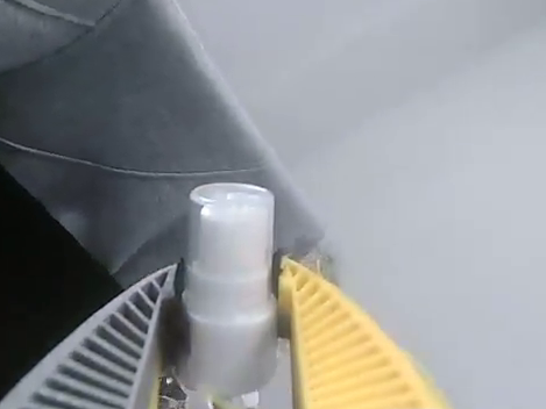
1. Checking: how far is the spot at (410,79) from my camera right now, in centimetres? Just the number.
117.7
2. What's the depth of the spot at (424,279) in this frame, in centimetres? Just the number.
92.2
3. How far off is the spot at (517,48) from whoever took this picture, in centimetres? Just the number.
107.3
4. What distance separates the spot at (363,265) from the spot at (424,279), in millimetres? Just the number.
119
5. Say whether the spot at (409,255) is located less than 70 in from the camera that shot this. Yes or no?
Yes.
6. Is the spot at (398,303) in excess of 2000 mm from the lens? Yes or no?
No.
